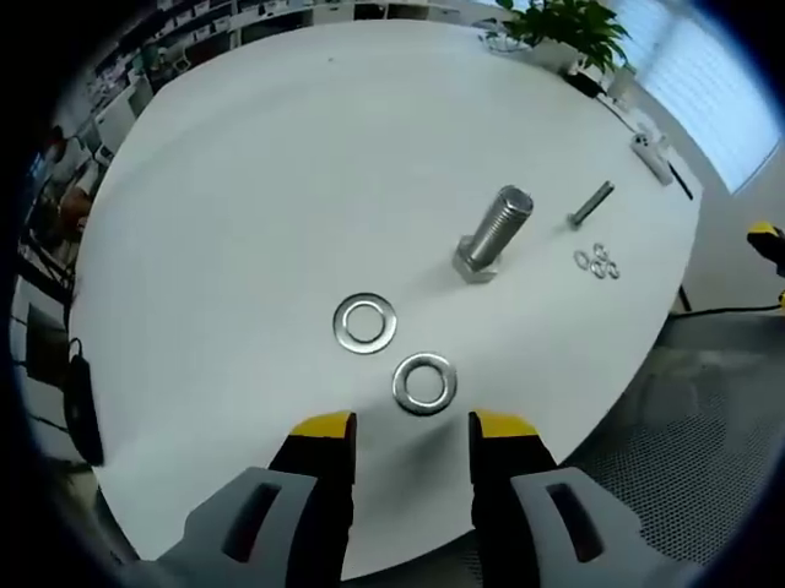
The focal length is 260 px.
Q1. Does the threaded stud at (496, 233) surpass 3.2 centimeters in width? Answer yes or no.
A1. No.

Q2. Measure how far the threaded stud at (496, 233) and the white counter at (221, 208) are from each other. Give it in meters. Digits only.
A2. 0.208

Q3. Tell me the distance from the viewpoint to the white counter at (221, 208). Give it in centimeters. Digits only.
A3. 16.5

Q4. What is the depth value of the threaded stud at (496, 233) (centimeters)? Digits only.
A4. 12.6

